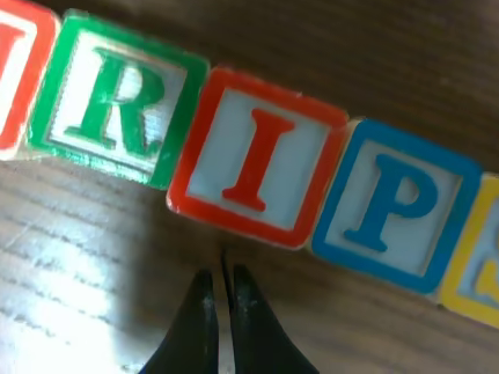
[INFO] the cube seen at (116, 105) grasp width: 0.029 meters
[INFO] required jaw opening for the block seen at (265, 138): 0.030 meters
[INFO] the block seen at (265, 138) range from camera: 0.075 meters
